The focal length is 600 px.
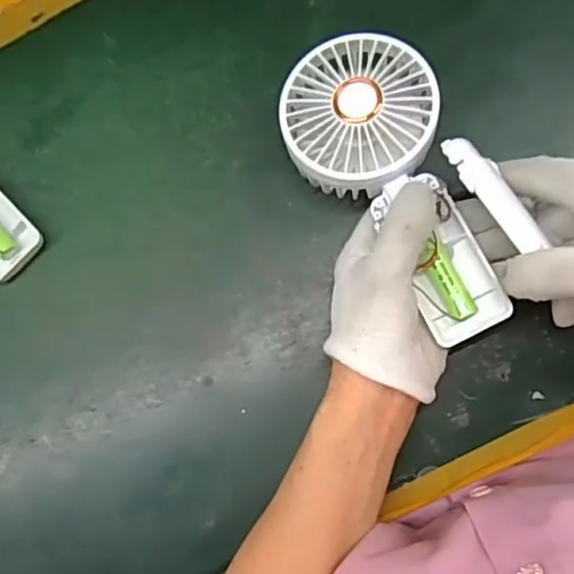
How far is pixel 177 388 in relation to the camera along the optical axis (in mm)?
376

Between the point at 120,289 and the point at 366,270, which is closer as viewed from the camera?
the point at 366,270

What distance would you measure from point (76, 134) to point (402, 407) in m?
0.272

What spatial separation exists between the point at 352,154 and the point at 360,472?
17.4cm

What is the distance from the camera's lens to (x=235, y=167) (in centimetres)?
39.4

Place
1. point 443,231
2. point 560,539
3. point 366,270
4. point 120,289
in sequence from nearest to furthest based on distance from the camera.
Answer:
1. point 560,539
2. point 366,270
3. point 443,231
4. point 120,289

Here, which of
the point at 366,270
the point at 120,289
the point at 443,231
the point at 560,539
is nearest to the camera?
the point at 560,539

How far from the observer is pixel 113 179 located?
1.300 ft

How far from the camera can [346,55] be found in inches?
14.22

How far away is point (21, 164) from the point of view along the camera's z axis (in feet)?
1.312

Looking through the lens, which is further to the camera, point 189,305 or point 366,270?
point 189,305

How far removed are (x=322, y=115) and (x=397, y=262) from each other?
102 mm

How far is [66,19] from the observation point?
1.354ft

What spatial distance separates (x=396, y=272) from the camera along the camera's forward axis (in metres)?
0.304

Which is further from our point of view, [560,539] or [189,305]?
[189,305]

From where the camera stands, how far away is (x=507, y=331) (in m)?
0.368

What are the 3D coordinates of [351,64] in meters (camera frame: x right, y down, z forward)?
(0.037, -0.123, 0.358)

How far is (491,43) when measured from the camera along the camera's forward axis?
15.69 inches

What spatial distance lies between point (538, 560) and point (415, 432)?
0.127 metres

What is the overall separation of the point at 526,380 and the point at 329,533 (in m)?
0.156

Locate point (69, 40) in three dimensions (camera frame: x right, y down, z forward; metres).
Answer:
(-0.142, -0.157, 0.411)

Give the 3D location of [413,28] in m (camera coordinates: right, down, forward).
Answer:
(0.080, -0.160, 0.402)

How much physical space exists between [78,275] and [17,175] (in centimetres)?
7.7
